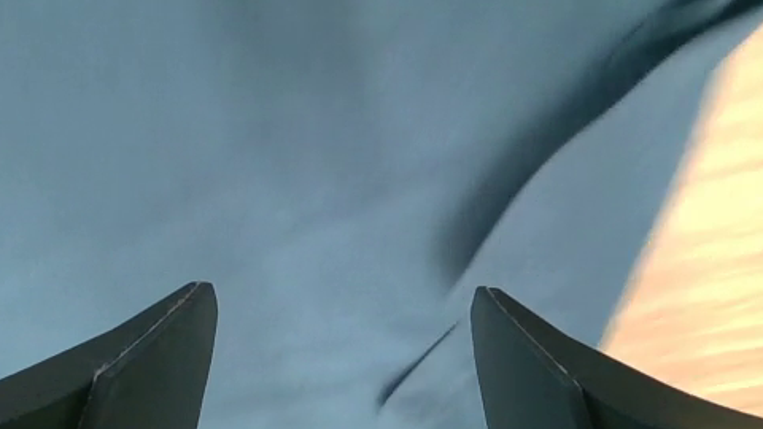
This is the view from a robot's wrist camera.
* **axial distance tip to the fabric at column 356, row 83:** 0.10 m
